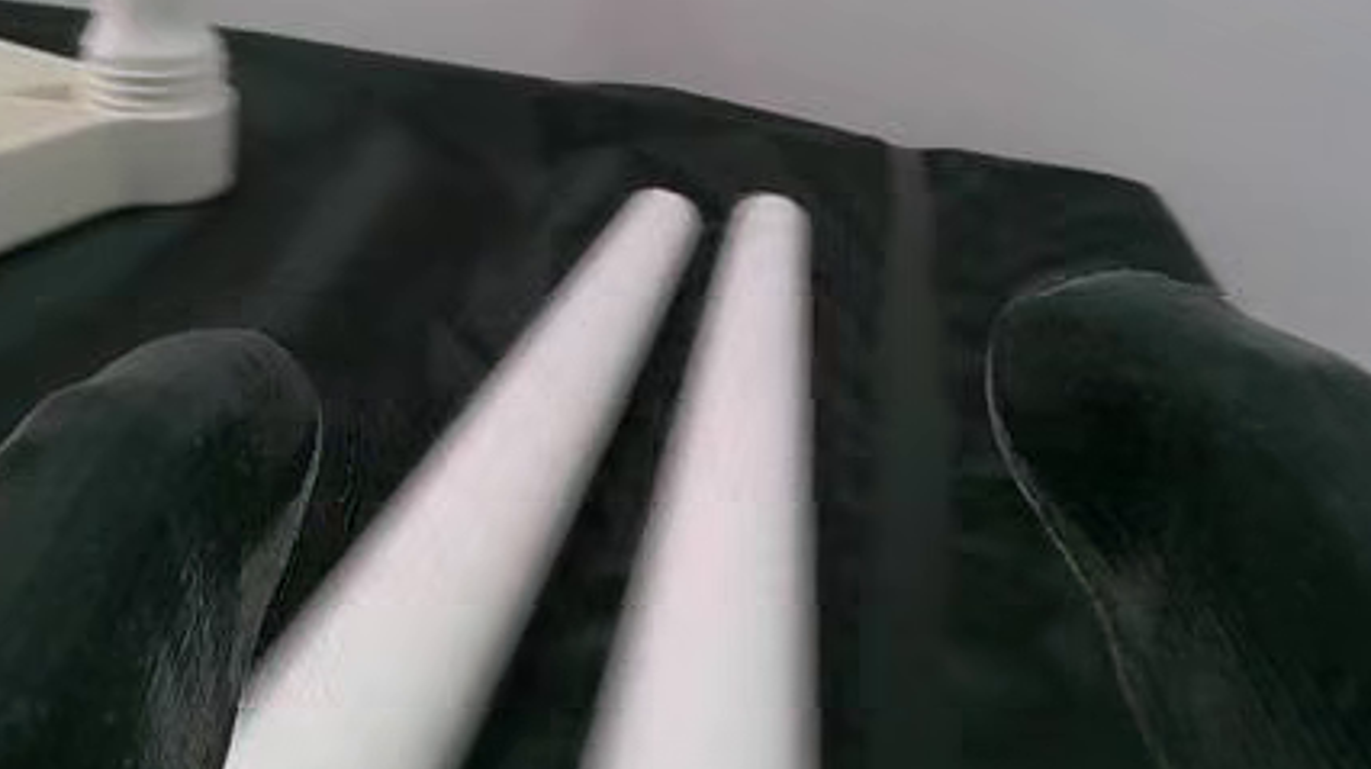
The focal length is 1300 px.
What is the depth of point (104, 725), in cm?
6.0
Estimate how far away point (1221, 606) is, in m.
0.07
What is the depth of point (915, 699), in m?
0.23
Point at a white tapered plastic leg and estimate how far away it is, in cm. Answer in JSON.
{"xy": [368, 703], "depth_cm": 18.7}
